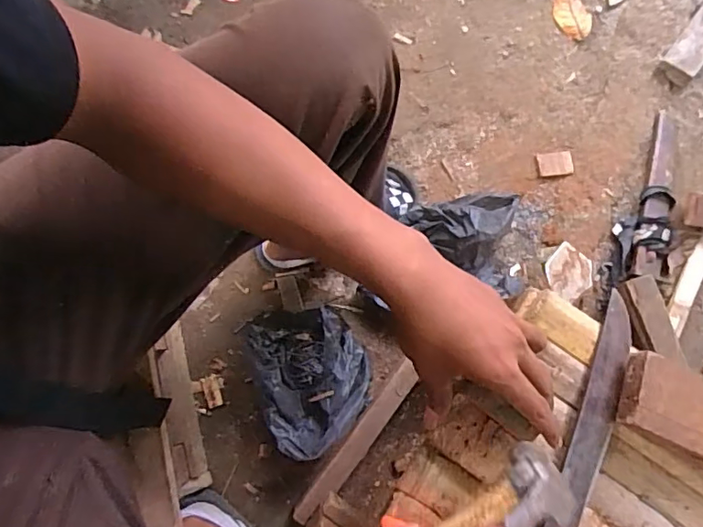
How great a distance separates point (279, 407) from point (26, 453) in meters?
0.383

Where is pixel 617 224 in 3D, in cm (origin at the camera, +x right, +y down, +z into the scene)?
(46.4, -6.8, 91.7)

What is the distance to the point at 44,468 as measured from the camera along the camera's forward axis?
0.421m

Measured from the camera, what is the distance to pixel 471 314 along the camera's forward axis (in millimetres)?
360

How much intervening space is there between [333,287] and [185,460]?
0.346 metres

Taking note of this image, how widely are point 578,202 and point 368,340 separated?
0.439 m

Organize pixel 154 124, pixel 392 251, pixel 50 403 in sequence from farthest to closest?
pixel 50 403 > pixel 392 251 > pixel 154 124

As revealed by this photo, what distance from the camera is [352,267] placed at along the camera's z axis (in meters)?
0.351

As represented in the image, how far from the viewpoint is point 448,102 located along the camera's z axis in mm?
951

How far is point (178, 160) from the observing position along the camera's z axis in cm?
32.5

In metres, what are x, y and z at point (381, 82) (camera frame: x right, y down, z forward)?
(0.022, -0.135, 0.393)

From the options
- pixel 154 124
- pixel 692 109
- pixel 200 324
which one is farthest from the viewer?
pixel 692 109

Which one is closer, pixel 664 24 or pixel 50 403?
pixel 50 403

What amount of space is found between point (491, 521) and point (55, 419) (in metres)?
0.344

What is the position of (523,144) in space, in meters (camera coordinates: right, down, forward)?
(0.306, -0.213, 0.935)

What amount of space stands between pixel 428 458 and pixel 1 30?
400 mm

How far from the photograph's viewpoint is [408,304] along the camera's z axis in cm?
35.0

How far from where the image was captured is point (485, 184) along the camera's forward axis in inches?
36.41

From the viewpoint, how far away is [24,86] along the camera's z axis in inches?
10.38

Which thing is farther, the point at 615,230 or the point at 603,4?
the point at 603,4

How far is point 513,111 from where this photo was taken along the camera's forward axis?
0.947 meters

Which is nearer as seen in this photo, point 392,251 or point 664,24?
point 392,251

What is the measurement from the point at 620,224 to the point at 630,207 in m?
0.039
